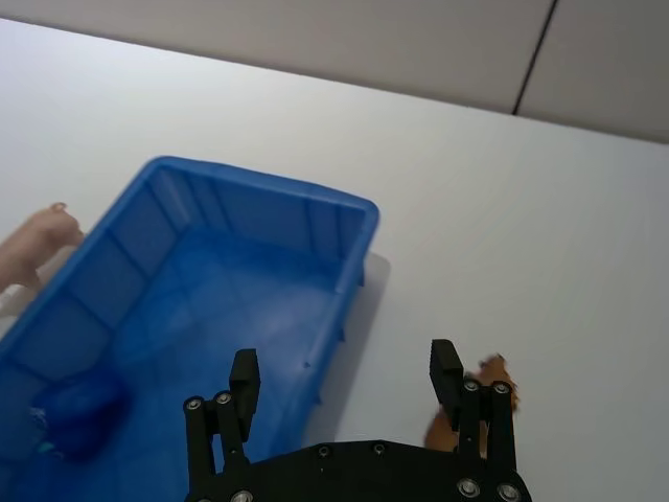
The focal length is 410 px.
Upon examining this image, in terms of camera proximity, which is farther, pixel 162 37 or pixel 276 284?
pixel 162 37

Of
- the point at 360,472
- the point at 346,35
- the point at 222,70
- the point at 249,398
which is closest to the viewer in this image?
the point at 360,472

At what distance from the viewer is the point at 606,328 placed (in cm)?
29.2

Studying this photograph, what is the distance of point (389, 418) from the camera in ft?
0.890

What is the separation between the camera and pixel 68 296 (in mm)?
264

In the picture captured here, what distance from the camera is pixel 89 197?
1.324ft

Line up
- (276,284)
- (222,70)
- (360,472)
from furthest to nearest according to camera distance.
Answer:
(222,70)
(276,284)
(360,472)

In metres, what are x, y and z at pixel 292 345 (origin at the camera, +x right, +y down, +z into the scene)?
(-0.029, 0.069, 0.300)

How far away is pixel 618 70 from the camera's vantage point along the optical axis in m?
0.365

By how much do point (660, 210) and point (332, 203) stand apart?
0.281 m

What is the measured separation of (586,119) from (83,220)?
1.655ft

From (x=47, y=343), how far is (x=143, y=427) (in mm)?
82

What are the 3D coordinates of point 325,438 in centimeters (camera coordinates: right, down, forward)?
(-0.4, 12.2, 26.8)

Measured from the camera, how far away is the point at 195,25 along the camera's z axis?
1.659 ft

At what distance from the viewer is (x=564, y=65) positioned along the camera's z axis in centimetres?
37.9

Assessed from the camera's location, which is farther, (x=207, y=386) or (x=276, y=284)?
(x=276, y=284)

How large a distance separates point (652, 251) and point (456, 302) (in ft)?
0.537

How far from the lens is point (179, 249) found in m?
0.352

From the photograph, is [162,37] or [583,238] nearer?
[583,238]

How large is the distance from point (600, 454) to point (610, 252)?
0.155m

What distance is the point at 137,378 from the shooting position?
29.3cm

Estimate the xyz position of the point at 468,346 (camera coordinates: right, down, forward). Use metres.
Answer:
(0.098, 0.068, 0.294)

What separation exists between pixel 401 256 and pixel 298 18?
29.6 centimetres
